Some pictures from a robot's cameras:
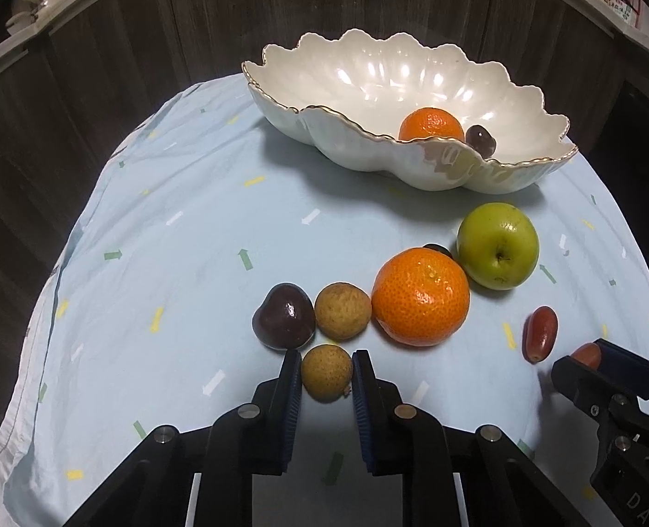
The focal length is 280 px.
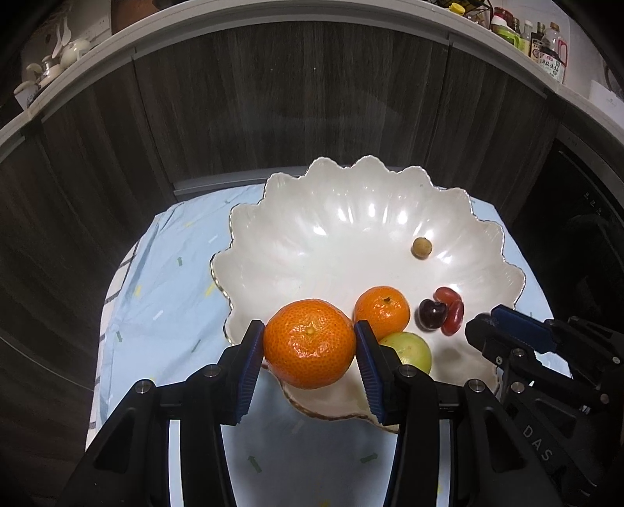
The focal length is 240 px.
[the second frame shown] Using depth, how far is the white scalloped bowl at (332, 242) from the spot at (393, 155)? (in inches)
13.0 in
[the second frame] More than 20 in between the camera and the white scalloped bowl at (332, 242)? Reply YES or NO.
NO
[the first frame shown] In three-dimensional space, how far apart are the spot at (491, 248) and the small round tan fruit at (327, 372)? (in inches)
3.9 in
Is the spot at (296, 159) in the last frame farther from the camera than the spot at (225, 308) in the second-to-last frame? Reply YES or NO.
YES
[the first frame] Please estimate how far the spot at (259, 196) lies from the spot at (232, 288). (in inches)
2.8 in
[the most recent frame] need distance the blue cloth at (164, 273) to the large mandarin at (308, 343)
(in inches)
8.9 in
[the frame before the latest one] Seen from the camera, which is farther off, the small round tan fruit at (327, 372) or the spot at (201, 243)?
The spot at (201, 243)
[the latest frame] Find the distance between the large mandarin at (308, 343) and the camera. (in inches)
3.9 in
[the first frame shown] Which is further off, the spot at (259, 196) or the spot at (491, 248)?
The spot at (259, 196)
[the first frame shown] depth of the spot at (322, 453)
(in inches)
3.9 in
